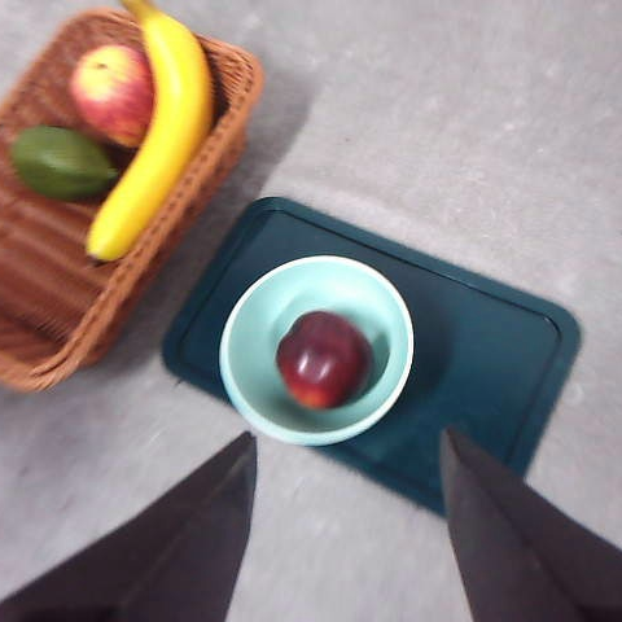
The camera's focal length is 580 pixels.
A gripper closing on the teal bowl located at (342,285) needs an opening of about 12 cm.
